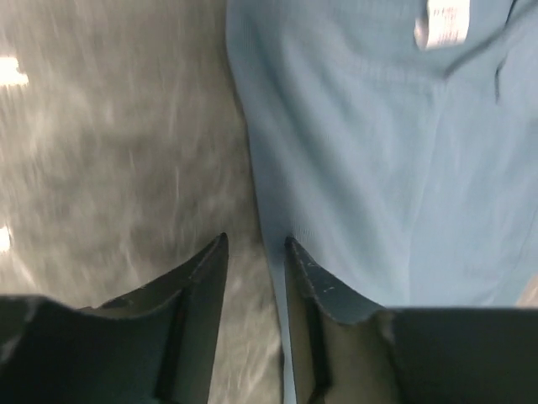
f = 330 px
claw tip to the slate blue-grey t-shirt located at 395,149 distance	9.9 cm
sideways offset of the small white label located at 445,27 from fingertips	right by 8.9 cm
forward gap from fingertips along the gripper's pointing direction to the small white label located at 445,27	8.2 cm
